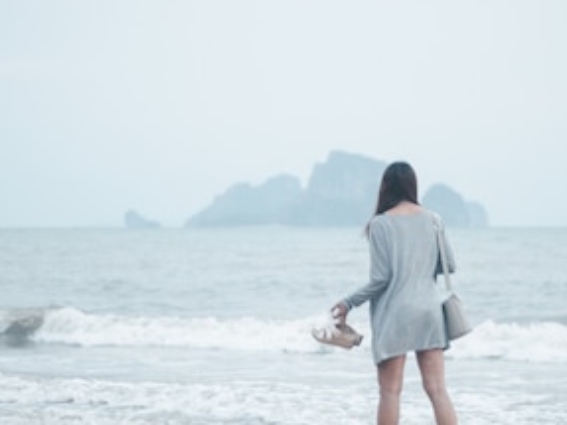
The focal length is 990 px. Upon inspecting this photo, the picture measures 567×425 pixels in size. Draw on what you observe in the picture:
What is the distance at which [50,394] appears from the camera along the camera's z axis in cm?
1052

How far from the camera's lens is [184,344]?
16.9 meters

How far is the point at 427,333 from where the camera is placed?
623cm

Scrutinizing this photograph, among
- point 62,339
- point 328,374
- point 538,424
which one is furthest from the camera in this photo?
point 62,339

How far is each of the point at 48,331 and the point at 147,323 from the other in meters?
1.95

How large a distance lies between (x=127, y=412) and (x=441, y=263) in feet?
13.9

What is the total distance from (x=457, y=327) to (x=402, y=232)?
27.5 inches

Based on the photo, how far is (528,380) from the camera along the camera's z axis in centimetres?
1172

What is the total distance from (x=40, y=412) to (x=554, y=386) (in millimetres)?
5691

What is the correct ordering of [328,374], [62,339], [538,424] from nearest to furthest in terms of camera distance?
[538,424] < [328,374] < [62,339]

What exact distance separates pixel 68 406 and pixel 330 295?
2006 centimetres

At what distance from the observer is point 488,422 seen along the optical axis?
28.6 ft

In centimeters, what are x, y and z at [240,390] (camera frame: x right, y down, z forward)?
(-47, 193, 1071)

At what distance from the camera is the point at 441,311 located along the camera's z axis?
6297 millimetres

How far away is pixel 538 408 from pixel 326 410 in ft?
6.83

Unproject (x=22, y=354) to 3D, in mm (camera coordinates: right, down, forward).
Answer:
(-4012, 2193, 15260)

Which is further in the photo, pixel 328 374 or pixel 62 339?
pixel 62 339

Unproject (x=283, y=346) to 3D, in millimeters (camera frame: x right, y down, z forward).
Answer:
(3, 2170, 15902)

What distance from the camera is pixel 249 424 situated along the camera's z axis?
28.4ft

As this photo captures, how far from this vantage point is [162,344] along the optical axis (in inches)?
667

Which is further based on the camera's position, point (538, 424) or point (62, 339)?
point (62, 339)

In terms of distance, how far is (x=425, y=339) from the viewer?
20.5 feet
